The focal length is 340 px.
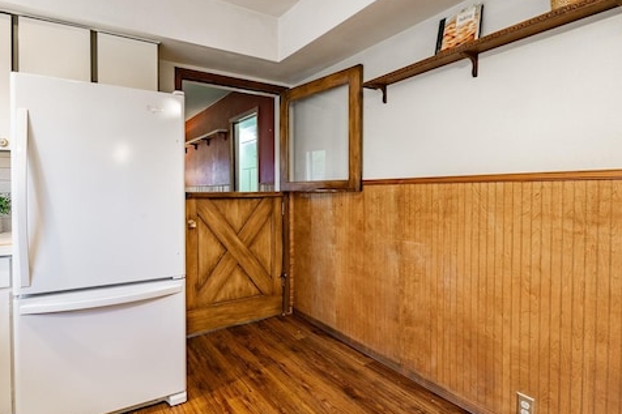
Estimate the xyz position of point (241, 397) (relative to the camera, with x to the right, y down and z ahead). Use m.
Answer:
(-0.42, 1.12, 2.01)

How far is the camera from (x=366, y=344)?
102 inches

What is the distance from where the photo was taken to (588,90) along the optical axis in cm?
155

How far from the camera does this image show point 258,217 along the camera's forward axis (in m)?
3.21

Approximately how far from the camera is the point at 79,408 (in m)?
1.62

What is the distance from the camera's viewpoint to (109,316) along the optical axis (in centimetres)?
166

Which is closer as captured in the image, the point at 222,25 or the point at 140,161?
the point at 140,161

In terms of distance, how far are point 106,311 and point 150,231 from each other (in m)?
0.45

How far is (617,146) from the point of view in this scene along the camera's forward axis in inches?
58.7

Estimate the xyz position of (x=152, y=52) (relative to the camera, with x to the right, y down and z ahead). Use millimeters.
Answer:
(-1081, -1044, 2193)

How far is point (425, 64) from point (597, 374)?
1668 mm

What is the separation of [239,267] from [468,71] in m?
2.31

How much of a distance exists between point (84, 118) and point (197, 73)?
142cm

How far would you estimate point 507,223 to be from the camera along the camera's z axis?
178 cm

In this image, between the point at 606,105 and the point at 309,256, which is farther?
the point at 309,256

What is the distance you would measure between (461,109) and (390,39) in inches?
30.9

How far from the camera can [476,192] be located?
1.89m

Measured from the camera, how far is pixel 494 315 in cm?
185

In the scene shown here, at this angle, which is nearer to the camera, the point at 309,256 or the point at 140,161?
the point at 140,161

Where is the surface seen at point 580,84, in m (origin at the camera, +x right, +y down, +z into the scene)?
(1.14, -0.53, 1.57)

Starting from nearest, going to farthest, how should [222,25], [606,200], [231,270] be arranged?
1. [606,200]
2. [222,25]
3. [231,270]

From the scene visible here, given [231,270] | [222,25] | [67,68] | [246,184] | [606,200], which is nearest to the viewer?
[606,200]

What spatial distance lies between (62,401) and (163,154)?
1.31 m
